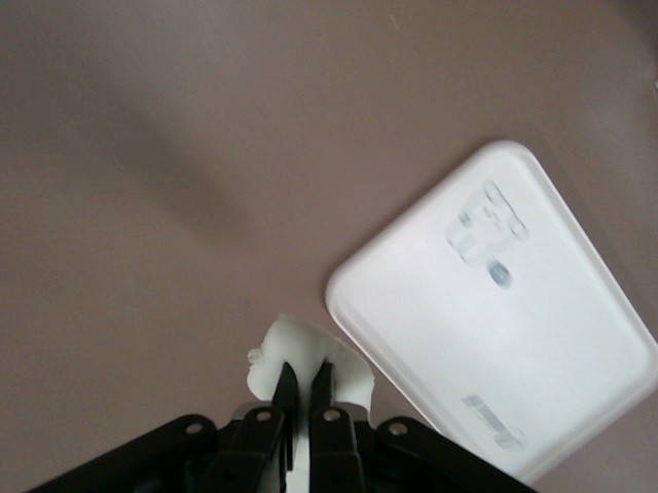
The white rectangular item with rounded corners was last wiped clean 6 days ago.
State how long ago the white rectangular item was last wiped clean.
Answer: It was last wiped clean 6 days ago.
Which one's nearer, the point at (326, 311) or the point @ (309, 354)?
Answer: The point @ (309, 354).
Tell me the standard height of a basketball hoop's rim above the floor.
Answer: A standard basketball rim is 10 feet, or about 3.05 metres, above the floor.
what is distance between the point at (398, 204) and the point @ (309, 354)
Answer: Approximately 21.4 cm.
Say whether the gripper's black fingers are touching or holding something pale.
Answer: Yes, there is a soft-looking pale object at the gripper's fingertips.
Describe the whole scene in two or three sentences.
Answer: A black two-fingered gripper reaches in from the bottom of the view, with a soft-looking, off-white object at its fingertips. To the right, a white rectangular item with rounded corners and faint grey markings lies at an angle. Both are over a plain brownish-grey surface.
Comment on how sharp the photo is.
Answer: The photo is rather soft, with little fine detail, and the markings on the white rectangular item look faint and blurry.
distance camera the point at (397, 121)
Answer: Approximately 32.5 cm.
